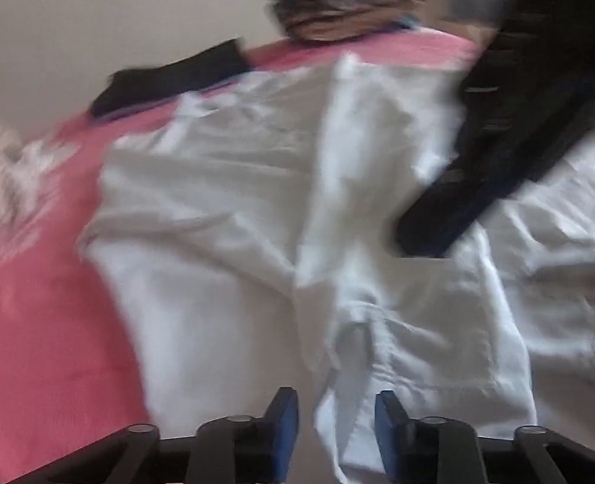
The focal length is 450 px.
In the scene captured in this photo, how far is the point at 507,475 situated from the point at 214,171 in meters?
0.344

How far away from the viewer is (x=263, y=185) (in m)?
0.351

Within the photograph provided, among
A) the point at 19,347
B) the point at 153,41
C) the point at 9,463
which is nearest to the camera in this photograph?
the point at 9,463

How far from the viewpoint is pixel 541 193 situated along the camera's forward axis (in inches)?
10.57

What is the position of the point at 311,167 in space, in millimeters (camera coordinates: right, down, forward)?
(10, -59, 354)

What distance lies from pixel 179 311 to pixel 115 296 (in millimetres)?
53

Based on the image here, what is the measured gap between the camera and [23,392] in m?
0.228

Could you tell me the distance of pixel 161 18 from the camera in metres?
1.427

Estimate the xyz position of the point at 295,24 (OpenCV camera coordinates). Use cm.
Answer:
(-1.1, -39.3, 74.5)

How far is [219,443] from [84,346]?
0.648ft

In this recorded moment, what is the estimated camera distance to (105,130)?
2.118 feet

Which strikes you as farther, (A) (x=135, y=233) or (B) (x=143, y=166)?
(B) (x=143, y=166)

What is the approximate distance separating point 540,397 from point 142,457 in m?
0.159

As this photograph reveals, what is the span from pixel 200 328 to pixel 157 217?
11.3 centimetres

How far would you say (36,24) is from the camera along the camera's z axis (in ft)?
4.242

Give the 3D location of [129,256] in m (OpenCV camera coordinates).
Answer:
(-0.116, 0.008, 0.296)

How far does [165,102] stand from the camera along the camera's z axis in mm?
684

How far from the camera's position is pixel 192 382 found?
208mm

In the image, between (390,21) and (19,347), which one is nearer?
(19,347)

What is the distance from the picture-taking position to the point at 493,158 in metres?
0.135

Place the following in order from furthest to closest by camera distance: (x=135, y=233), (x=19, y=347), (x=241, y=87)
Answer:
(x=241, y=87) > (x=135, y=233) > (x=19, y=347)

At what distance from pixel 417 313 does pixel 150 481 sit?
158 millimetres
